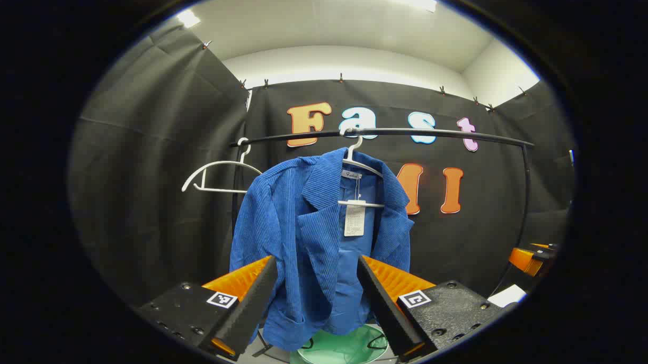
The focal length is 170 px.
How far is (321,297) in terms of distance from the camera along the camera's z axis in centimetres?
28.7

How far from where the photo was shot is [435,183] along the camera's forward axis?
30.95 inches

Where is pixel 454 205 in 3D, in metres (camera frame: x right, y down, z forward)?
(0.753, 0.150, 0.751)

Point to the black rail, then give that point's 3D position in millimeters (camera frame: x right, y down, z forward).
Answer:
(405, 132), at (173, -119, 317)

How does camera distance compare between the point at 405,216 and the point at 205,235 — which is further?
the point at 205,235

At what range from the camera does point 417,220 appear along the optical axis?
0.78 m

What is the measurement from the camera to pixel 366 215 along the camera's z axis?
1.217 ft

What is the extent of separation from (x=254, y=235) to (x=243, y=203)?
0.202 ft

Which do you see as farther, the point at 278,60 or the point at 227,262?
the point at 278,60

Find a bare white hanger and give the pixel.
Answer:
(214, 174)

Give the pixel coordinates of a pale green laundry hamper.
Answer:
[344,352]

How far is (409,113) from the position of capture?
0.85 metres

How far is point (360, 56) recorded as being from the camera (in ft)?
3.31

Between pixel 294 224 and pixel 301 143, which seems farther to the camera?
pixel 301 143

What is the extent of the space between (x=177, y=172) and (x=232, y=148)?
42.2cm

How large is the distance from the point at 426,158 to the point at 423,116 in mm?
311

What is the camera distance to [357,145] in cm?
36.1

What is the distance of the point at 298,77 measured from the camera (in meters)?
1.03

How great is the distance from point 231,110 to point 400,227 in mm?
1071

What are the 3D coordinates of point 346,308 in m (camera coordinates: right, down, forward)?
(0.067, 0.399, 0.342)

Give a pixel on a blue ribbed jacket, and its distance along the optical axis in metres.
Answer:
(304,238), 0.270 metres
